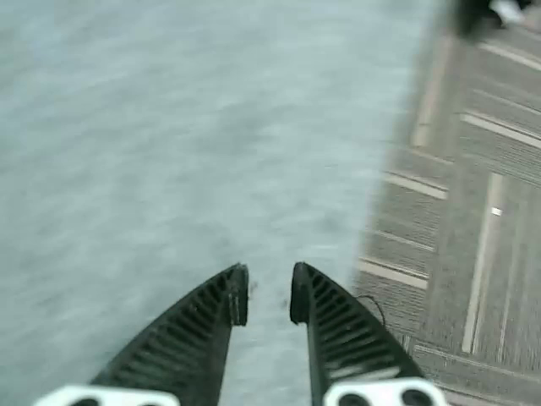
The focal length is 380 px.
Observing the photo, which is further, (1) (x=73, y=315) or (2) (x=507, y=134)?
(2) (x=507, y=134)

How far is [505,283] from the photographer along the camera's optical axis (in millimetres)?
1042

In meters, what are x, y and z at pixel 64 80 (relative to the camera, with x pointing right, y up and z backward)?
(-0.106, 0.060, -0.188)

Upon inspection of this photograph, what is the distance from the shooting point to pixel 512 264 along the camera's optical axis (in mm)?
1056

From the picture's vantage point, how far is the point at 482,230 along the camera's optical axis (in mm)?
1063

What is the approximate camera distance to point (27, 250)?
17.8cm

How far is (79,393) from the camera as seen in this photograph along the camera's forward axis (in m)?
0.074

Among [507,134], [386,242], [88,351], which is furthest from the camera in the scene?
[507,134]

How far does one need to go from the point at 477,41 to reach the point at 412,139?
1.335ft

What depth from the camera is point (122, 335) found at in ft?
0.570

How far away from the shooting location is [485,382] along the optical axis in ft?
3.247

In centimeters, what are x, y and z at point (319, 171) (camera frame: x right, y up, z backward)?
(2.1, 1.7, -19.8)

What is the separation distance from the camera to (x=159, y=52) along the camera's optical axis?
192mm

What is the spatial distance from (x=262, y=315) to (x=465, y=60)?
1230 millimetres

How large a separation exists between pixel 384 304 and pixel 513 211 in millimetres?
471

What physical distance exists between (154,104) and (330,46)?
0.099 m

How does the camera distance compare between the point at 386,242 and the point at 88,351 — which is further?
the point at 386,242

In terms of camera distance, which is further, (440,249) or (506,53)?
(506,53)

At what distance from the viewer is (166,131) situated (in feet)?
0.615

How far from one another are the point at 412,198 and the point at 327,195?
3.038 feet

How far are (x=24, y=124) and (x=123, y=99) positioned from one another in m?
0.050

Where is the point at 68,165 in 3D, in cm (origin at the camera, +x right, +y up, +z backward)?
(-10.1, 1.8, -18.3)

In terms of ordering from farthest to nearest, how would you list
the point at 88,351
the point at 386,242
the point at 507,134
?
1. the point at 507,134
2. the point at 386,242
3. the point at 88,351
